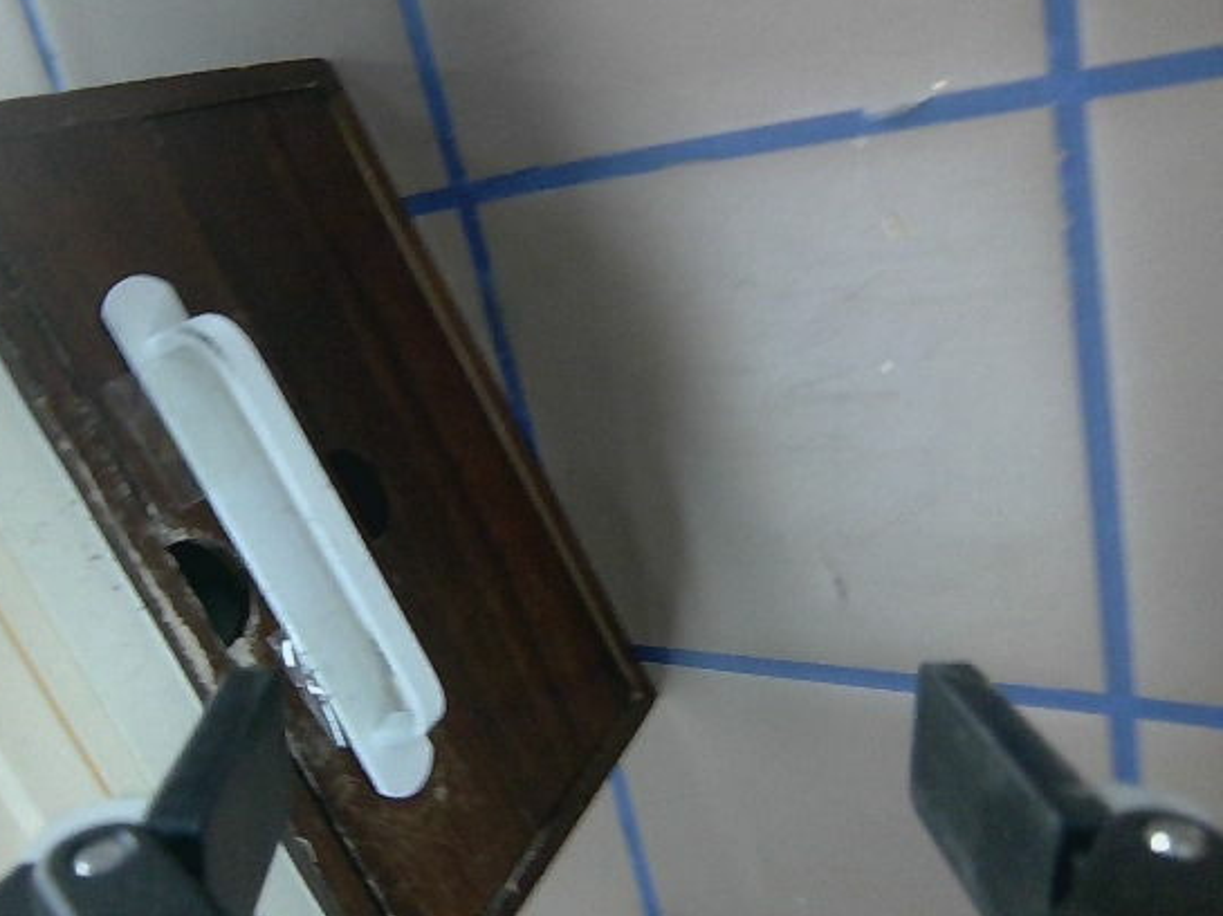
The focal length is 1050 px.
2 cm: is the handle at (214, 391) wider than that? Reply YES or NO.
YES

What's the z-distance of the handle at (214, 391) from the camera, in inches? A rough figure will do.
around 14 in

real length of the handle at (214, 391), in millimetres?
around 202 mm

